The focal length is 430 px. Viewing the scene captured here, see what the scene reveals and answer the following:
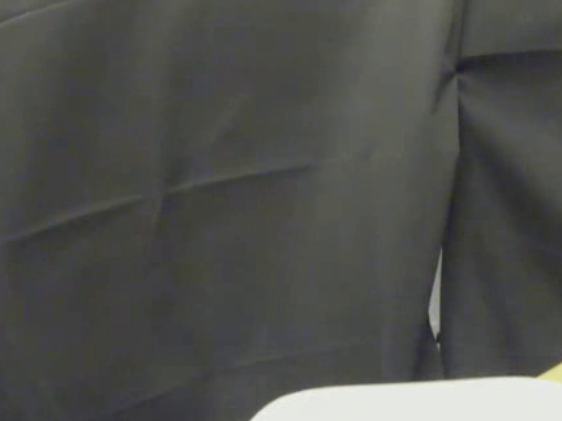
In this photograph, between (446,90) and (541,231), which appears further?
(446,90)

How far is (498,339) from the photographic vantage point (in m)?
0.75

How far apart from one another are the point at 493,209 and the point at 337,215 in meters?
0.31

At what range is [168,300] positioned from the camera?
0.68m

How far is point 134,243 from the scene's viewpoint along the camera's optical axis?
65.1 cm

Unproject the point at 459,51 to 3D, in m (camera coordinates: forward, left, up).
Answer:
(0.724, -0.316, 0.375)

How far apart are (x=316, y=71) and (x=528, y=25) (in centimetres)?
37.7

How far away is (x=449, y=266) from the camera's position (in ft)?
2.78

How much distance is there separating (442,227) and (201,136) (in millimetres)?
477

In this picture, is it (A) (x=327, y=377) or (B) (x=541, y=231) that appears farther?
(A) (x=327, y=377)

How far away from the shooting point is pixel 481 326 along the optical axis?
79.0 cm

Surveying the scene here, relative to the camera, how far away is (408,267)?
0.74m

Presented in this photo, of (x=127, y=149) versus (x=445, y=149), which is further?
(x=445, y=149)

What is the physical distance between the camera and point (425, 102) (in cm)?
70.8

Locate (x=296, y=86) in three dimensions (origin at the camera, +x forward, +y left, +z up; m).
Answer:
(0.675, -0.012, 0.233)

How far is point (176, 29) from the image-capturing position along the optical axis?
0.62 metres

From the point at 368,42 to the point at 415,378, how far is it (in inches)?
30.33

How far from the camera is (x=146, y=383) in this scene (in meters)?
0.68

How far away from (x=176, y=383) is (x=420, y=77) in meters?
0.76

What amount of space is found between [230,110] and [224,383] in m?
0.54

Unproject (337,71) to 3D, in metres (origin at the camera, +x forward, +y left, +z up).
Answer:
(0.680, -0.076, 0.272)
